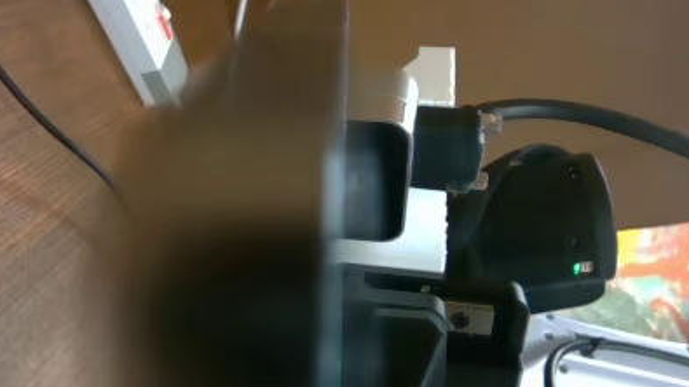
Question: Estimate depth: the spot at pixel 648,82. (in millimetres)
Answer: The spot at pixel 648,82 sits about 856 mm away.

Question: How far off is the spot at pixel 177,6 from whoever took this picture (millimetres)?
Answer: About 498 mm.

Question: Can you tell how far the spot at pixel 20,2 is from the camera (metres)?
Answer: 0.294 m.

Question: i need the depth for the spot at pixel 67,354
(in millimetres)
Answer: Close to 294 mm.

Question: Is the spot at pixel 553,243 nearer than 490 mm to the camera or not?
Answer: yes

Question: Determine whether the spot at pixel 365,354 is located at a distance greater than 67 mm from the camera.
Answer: yes

